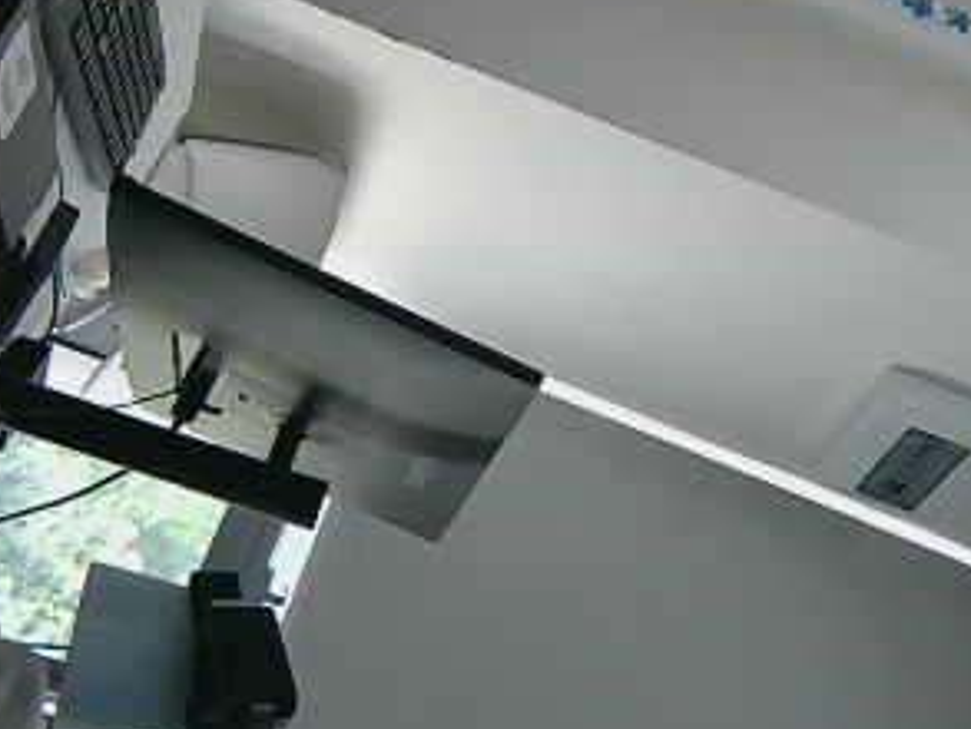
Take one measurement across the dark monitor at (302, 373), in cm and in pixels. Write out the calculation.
Physical size ~ 31.0 cm
Edges: (114, 285), (488, 461)
Size in the image = sqrt((488 - 114)**2 + (461 - 285)**2) = 413 px
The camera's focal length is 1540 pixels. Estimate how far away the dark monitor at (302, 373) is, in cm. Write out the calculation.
Distance = focal length * physical size / size in the image = 1540 * 31.0 / 413 = 115.6 cm
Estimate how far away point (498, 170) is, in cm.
255.0
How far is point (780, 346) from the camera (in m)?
2.71
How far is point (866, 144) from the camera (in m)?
2.52
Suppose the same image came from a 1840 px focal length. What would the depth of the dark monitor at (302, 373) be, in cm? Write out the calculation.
Distance = focal length * physical size / size in the image = 1840 * 31.0 / 413 = 138.1 cm
